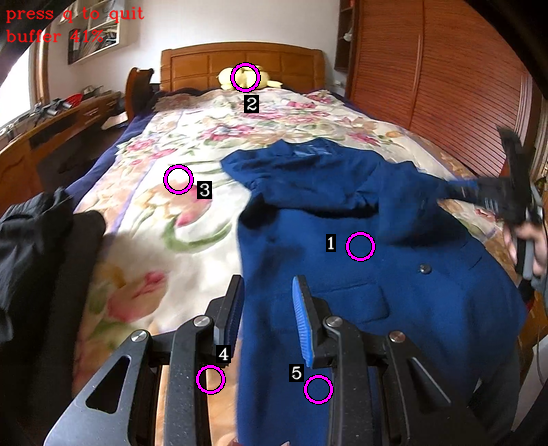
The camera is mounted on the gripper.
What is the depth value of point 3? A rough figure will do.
The camera is separated from point 3 by 407 mm.

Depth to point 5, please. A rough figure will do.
From the lens, point 5 is about 129 mm away.

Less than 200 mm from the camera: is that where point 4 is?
yes

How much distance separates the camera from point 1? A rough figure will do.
Point 1 appears at a camera distance of 264 mm.

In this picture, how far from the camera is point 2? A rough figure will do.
In this image, the depth of point 2 is roughly 1218 mm.

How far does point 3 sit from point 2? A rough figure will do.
Going straight from point 2 to point 3 covers 1263 mm.

